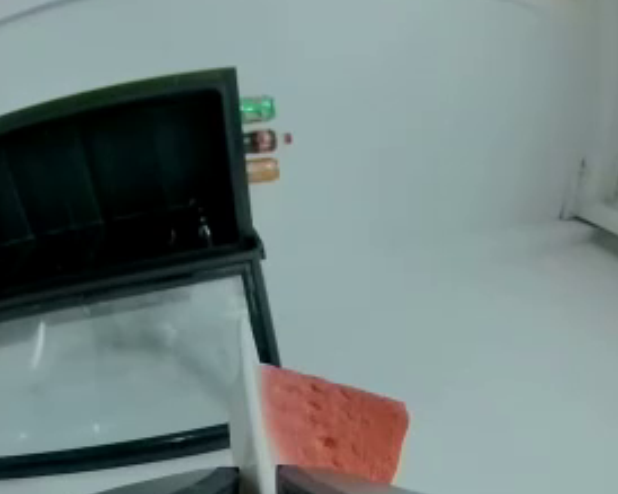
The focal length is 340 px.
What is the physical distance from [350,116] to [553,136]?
102.7 cm

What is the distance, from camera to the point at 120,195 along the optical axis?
2.863ft

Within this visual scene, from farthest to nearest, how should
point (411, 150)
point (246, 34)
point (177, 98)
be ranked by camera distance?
point (411, 150)
point (246, 34)
point (177, 98)

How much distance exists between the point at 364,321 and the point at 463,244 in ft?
2.008

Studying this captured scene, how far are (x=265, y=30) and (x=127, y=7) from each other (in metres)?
0.380

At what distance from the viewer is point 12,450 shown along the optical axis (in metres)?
0.578

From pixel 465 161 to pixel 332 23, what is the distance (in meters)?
0.673

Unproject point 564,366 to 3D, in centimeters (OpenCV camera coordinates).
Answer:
(73.3, 31.0, 82.6)

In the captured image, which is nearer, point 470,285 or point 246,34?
point 246,34

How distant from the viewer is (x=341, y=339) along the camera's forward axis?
3.082 feet

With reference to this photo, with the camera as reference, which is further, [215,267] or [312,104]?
[312,104]

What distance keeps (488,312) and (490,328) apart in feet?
0.234

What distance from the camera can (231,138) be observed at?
0.641 metres

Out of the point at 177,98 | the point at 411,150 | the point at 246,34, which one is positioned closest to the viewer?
the point at 177,98

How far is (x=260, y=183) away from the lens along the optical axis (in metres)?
0.988

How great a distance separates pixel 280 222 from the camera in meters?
1.053

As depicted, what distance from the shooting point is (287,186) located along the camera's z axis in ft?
3.351

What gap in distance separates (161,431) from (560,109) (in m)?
1.919

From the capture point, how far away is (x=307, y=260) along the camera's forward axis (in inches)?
44.67

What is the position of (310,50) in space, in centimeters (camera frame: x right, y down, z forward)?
(1.4, -57.0, 94.3)

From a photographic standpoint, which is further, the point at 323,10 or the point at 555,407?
the point at 323,10

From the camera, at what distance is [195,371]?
2.766 ft

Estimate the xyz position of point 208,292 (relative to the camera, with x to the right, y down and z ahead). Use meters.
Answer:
(-0.220, 0.098, 0.722)
